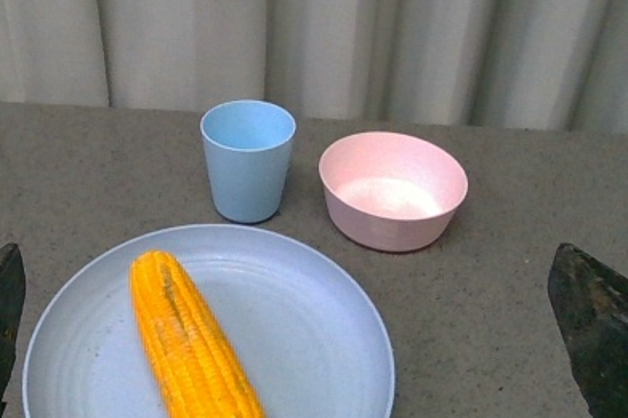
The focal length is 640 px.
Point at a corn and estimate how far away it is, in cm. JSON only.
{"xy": [215, 412], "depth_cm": 33.1}
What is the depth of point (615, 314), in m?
0.08
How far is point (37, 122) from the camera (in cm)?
67.9
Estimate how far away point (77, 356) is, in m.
0.41
